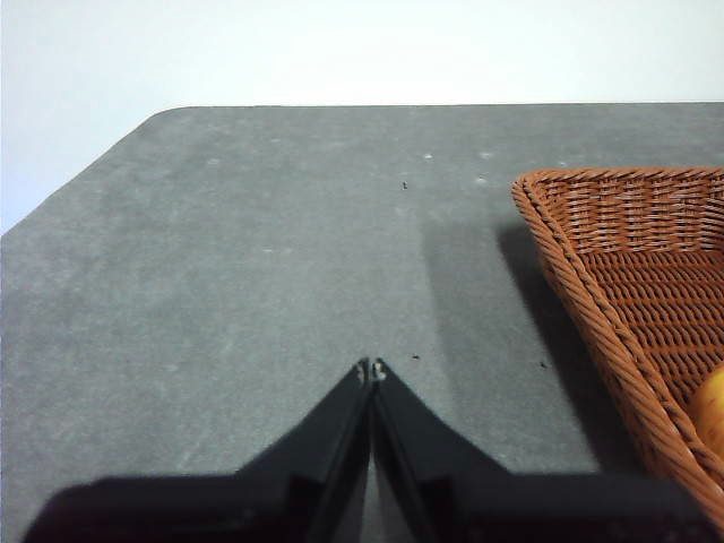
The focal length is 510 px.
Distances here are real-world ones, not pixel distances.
I'd like to know the distance between pixel (552, 404) and pixel (610, 464).
=> about 4.0 cm
Please determine how far apart pixel (155, 143) and pixel (610, 105) are.
=> about 60.1 cm
Pick the nearer of pixel (489, 145) and pixel (265, 437).
=> pixel (265, 437)
Could you figure out which of pixel (155, 143) and pixel (610, 105) is farther away?
=> pixel (610, 105)
From where this photo was taken, how far away is pixel (441, 222)?
=> about 44.2 cm
Work out how far pixel (441, 222) is from pixel (489, 145).
=> about 20.0 cm
